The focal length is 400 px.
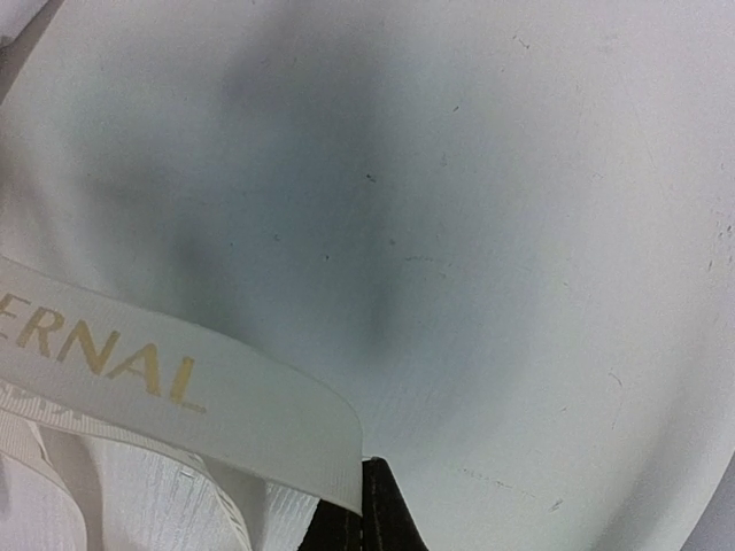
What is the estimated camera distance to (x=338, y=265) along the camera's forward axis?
10.9 cm

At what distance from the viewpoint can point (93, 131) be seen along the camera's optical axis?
0.089m

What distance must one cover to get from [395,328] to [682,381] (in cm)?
17.3

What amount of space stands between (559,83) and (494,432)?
0.129 meters

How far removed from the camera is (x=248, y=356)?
10.3cm

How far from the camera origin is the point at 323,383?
112mm

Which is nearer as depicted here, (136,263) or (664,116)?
(136,263)

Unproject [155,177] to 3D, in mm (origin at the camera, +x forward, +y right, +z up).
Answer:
(95, -55, 27)

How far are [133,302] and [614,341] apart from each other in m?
0.174

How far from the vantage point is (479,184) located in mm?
116

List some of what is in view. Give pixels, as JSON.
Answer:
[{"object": "ribbon", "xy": [172, 385]}]

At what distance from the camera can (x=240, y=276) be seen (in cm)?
10.3

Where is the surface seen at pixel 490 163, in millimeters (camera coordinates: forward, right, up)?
(117, 42, 36)

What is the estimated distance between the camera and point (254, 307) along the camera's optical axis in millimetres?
105

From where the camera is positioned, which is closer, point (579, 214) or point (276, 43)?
point (276, 43)

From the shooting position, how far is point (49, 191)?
8.7 centimetres

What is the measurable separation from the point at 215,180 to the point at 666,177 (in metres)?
0.184

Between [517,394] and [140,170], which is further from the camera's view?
[517,394]
